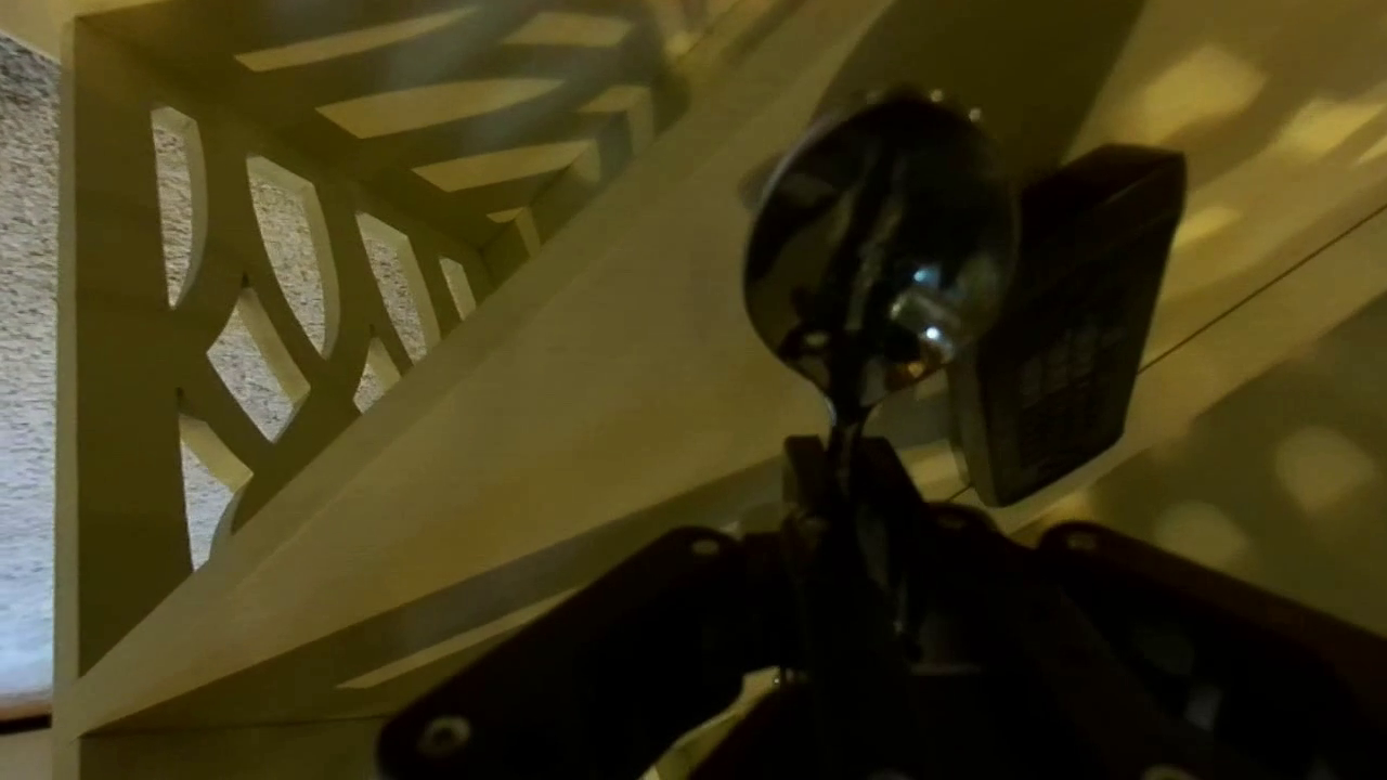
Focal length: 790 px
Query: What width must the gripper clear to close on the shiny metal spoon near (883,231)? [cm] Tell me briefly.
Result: The width of the shiny metal spoon near (883,231) is 4.8 cm.
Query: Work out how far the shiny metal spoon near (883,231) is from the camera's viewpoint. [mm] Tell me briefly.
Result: The distance between the lens and the shiny metal spoon near (883,231) is 127 mm.
